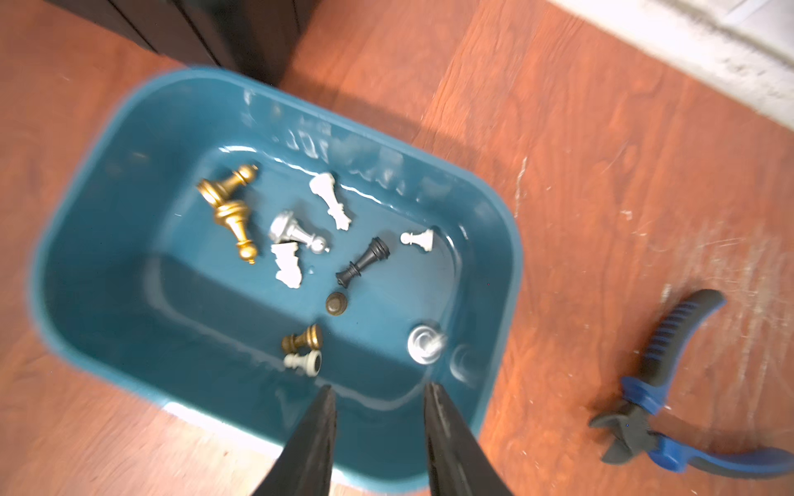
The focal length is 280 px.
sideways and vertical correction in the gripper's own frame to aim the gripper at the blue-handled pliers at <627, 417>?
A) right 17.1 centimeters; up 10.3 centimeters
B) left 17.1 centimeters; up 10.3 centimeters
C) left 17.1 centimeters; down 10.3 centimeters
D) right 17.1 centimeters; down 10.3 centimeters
D
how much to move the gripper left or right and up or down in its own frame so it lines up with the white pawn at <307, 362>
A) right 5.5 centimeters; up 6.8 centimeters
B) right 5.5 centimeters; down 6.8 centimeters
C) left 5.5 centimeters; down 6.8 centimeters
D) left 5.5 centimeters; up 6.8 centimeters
C
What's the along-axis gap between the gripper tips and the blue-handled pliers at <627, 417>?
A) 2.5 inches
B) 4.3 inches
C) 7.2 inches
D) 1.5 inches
A
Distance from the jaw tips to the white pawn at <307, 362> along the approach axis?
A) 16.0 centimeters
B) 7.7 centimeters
B
